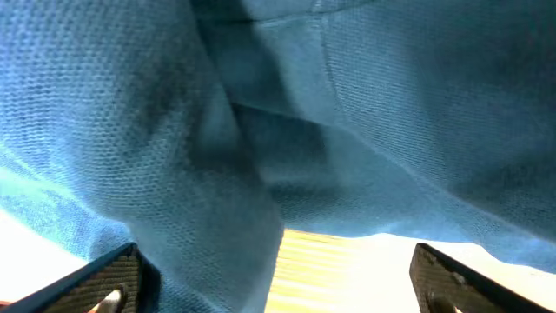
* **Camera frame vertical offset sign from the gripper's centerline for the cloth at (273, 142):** Up.
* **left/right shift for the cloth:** Left by 0.2 centimeters.
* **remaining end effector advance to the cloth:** 5.2 centimeters.
